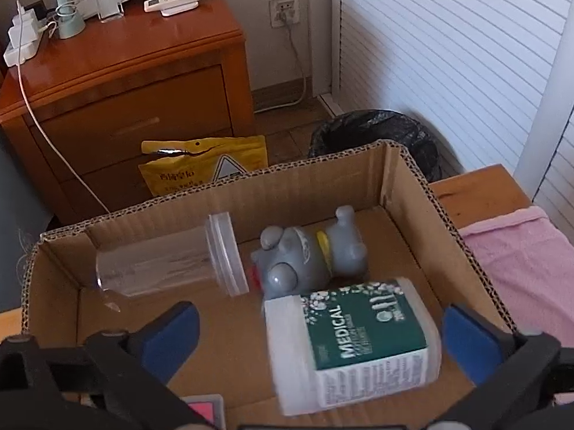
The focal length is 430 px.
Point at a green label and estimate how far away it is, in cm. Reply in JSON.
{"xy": [360, 322], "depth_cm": 21.3}
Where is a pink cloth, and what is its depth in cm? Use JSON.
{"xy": [544, 280], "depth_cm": 28.9}
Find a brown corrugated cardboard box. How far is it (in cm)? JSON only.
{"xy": [408, 233], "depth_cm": 29.5}
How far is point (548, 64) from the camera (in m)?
0.513
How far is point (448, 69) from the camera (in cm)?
75.1
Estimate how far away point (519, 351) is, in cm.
8.3
